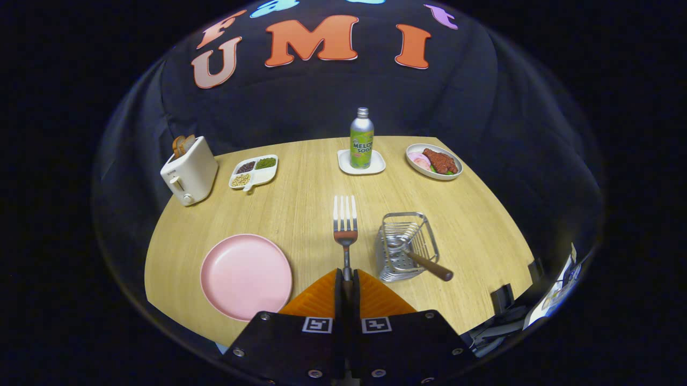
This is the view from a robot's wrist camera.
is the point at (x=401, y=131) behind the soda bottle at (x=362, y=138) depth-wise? yes
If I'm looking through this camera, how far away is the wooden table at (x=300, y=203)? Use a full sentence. The wooden table at (x=300, y=203) lies at roughly 0.400 metres from the camera.
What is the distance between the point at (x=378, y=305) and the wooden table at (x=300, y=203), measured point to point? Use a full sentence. Measured point to point, the point at (x=378, y=305) and the wooden table at (x=300, y=203) are 0.348 metres apart.
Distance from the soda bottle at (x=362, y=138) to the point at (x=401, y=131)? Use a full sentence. The direct distance between the point at (x=401, y=131) and the soda bottle at (x=362, y=138) works out to 0.416 metres.
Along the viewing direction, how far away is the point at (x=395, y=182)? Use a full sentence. The camera sees the point at (x=395, y=182) at a depth of 0.459 metres.
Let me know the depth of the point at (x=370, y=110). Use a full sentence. From the look of it, the point at (x=370, y=110) is 0.626 metres from the camera.
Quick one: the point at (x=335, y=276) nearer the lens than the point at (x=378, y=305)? no
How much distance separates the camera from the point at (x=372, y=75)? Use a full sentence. From the lens, the point at (x=372, y=75) is about 0.488 metres away.
